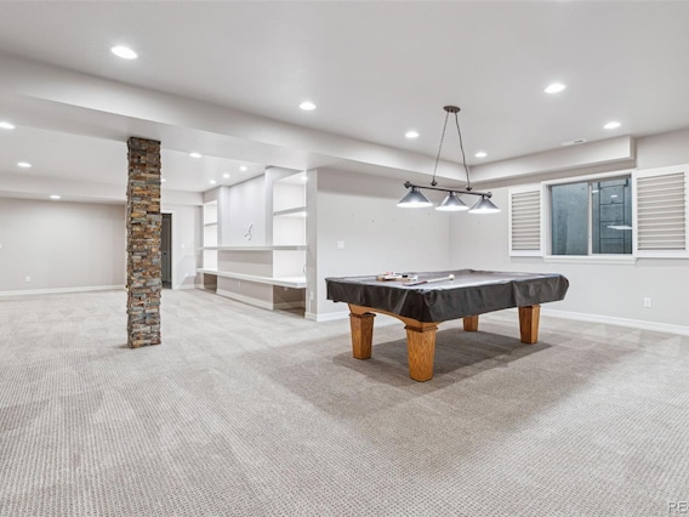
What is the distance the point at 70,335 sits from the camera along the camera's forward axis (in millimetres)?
4998

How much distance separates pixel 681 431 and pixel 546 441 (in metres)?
0.88

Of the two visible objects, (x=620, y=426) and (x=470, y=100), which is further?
(x=470, y=100)

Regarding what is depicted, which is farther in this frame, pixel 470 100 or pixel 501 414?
pixel 470 100

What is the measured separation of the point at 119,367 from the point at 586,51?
4793mm

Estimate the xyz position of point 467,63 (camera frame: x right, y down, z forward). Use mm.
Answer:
(1017, -1601, 3136)

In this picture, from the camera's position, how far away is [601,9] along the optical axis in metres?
2.40

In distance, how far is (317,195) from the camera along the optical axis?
19.2ft

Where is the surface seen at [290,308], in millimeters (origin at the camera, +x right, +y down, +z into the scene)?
(-982, 927, 7126)

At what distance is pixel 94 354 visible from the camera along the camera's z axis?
13.4 ft

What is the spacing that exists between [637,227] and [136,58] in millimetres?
6052

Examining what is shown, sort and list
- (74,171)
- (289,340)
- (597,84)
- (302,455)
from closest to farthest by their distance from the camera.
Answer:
(302,455) < (597,84) < (289,340) < (74,171)

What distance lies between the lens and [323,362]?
373 centimetres

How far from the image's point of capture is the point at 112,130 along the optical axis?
4.02m

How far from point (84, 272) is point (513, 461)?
1136 centimetres

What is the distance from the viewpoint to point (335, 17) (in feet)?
8.37

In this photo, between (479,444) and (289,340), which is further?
(289,340)

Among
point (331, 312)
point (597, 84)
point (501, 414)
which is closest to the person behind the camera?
point (501, 414)

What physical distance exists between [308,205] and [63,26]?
3.68 m

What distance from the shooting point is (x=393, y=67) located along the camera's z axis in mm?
3230

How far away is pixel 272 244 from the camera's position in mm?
7248

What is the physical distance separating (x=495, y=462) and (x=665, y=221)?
4.68 m

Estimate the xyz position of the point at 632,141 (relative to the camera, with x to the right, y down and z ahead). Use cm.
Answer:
(384, -156, 499)
